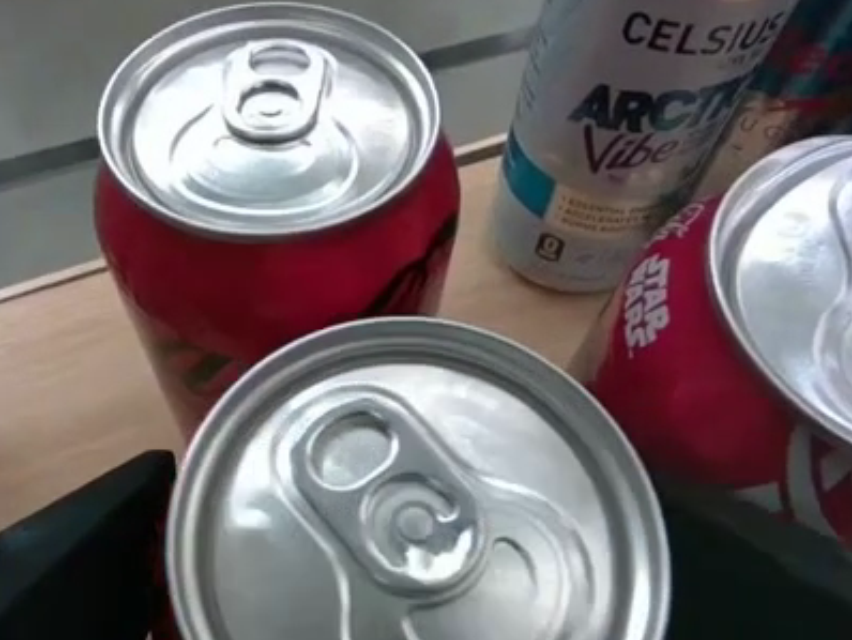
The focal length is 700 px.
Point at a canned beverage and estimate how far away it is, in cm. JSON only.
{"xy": [277, 197], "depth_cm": 9.9}
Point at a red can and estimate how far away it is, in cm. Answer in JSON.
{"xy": [790, 369], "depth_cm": 8.2}
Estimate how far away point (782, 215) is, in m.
0.09
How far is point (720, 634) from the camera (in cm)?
8.0
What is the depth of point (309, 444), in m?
0.08
